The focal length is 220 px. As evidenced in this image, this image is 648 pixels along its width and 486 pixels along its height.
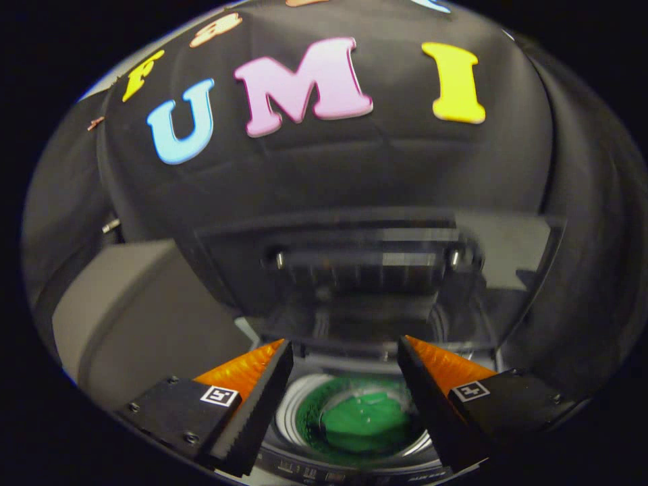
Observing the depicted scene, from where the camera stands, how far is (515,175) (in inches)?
17.64

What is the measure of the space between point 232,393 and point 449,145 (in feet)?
2.17

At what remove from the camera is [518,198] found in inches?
19.05

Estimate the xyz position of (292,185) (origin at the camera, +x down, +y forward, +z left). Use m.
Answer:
(-0.194, 0.635, 0.095)

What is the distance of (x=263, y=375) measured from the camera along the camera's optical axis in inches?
3.44

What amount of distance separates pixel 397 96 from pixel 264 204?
535 millimetres

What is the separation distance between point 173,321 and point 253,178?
0.54m

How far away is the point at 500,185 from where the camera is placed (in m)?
0.48

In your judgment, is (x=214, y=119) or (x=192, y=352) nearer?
(x=192, y=352)

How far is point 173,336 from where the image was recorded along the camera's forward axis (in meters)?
0.23

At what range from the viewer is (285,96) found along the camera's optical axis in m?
0.46

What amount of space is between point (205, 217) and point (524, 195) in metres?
1.13

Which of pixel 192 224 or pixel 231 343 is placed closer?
pixel 231 343

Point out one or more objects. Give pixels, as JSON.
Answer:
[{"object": "plain grey box", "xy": [137, 317]}, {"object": "raised lid", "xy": [373, 270]}]

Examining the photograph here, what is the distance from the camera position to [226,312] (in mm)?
346

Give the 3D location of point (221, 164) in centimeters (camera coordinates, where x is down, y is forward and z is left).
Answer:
(-29.6, 63.1, 34.0)

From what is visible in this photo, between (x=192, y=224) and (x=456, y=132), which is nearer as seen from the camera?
(x=456, y=132)

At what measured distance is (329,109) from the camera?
1.560 ft
